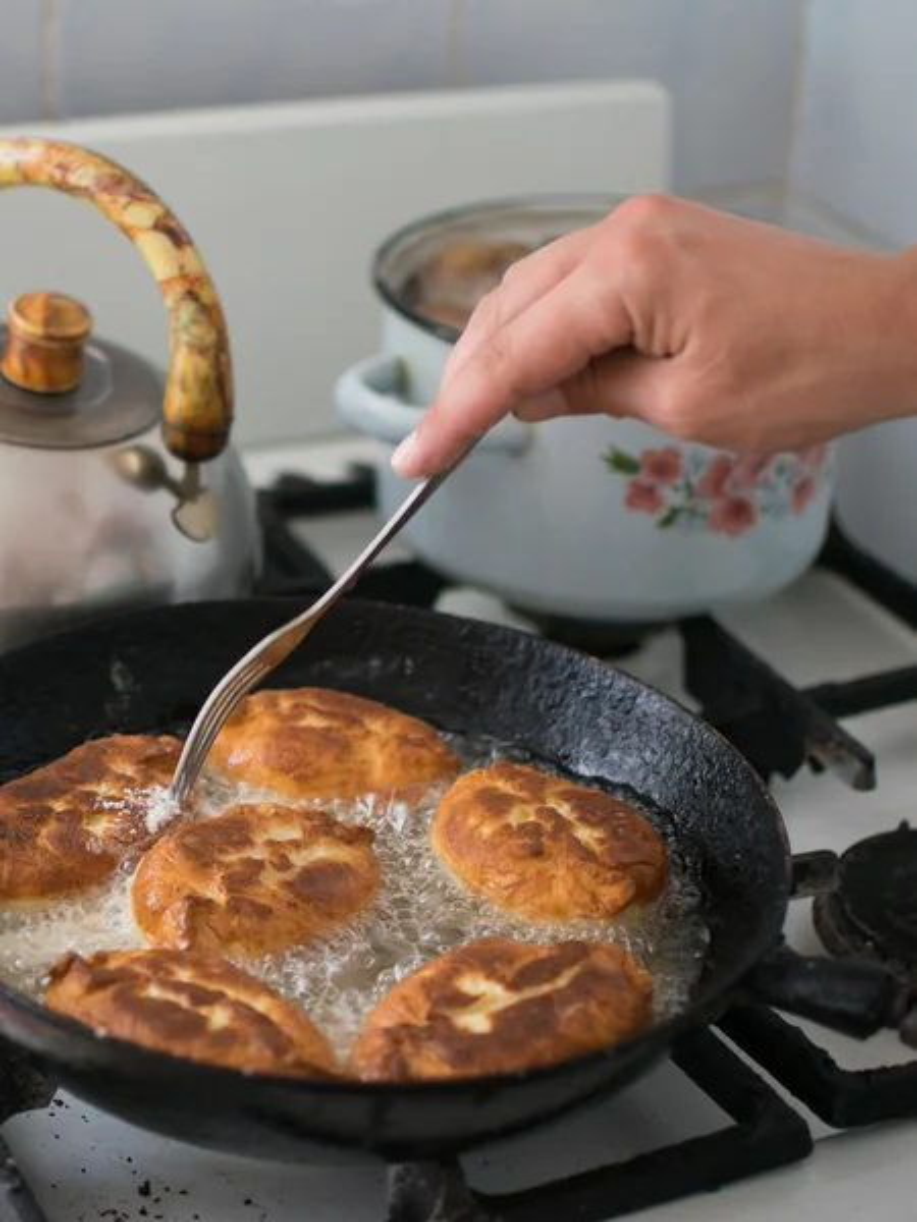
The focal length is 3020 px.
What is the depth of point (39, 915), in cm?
99.8
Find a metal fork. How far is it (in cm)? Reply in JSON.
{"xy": [286, 642], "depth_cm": 106.1}
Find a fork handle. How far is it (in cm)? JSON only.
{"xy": [388, 534], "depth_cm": 102.8}
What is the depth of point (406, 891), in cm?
102.2
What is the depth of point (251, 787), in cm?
108.1
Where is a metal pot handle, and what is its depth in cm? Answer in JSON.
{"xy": [398, 416], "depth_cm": 119.2}
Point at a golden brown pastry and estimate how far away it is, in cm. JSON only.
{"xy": [504, 1011], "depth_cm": 92.8}
